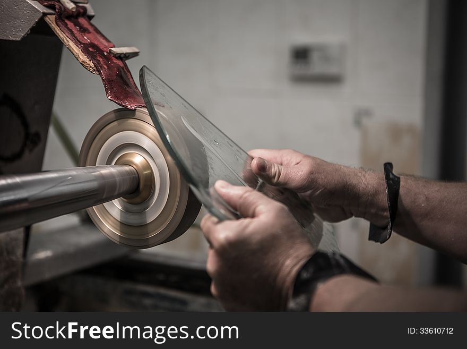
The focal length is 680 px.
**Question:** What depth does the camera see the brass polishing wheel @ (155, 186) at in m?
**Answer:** It's roughly 0.703 metres from the lens.

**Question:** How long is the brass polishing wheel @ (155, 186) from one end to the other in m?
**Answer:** Best guess, 0.145 metres.

